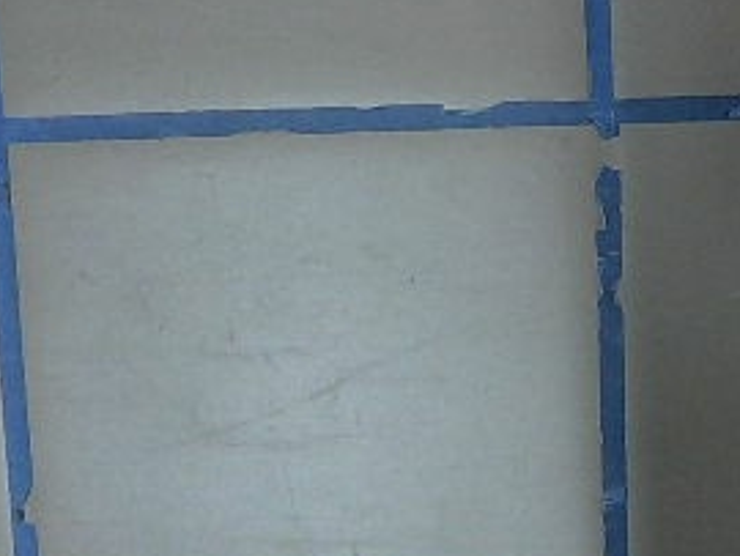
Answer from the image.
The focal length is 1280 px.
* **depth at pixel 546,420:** 50.4 cm
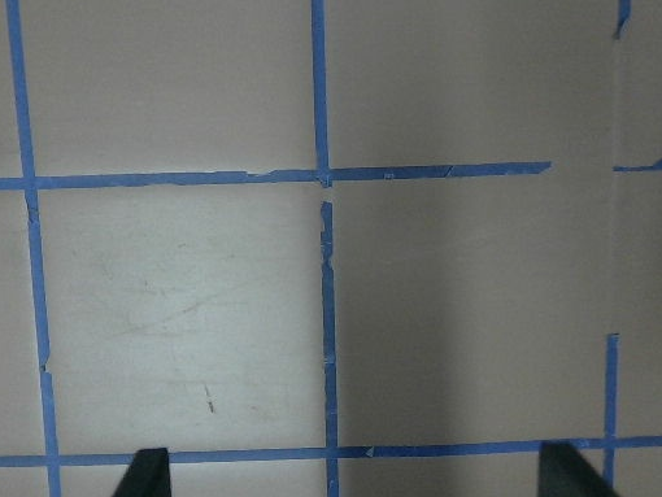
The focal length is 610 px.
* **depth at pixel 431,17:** 46.7 cm
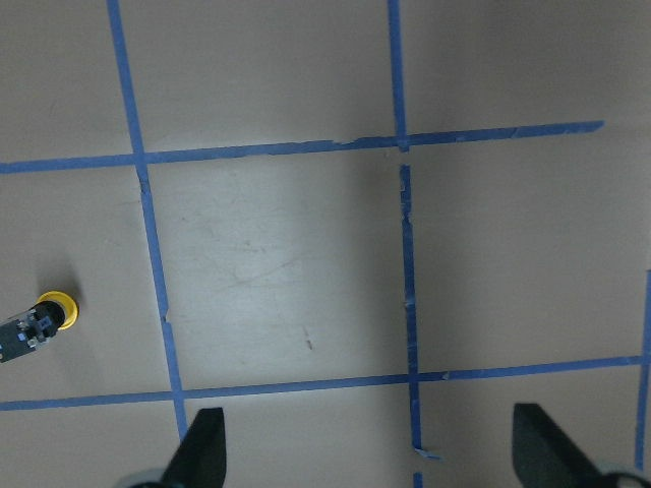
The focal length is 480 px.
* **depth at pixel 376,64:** 40.8 cm
